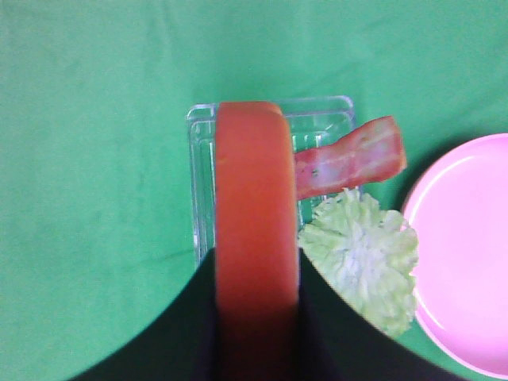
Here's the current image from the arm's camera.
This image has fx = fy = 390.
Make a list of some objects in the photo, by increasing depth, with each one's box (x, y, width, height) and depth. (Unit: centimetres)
- bacon strip: [294, 116, 112, 84]; 28.5 cm
- green lettuce: [298, 188, 120, 149]; 30.0 cm
- clear plastic container: [187, 96, 169, 168]; 35.2 cm
- pink plate: [403, 133, 105, 246]; 35.5 cm

